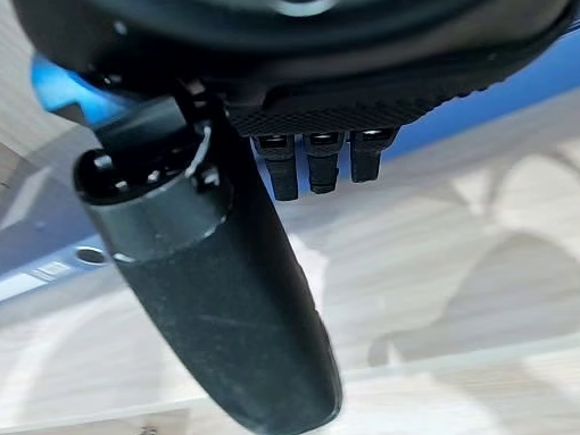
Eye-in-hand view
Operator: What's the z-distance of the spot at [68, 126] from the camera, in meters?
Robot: Its depth is about 0.44 meters.
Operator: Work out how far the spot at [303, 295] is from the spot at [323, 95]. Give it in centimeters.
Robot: It's about 4 centimeters.
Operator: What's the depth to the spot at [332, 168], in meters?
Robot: The camera is 0.14 meters from the spot at [332, 168].
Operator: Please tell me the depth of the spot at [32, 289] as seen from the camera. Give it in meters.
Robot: Roughly 0.32 meters.
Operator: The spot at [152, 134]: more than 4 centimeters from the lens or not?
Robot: Yes.
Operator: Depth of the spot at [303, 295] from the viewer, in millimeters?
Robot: Approximately 80 millimeters.
